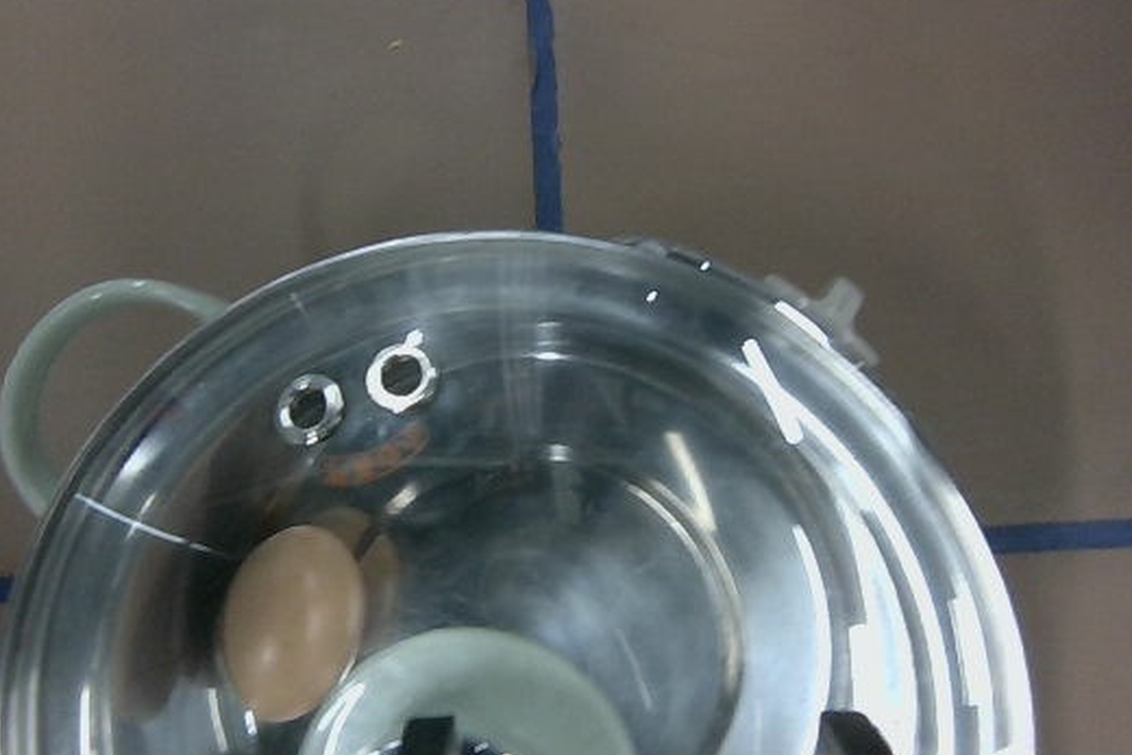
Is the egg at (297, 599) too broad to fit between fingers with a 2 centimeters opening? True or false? true
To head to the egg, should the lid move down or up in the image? down
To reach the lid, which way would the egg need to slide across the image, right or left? right
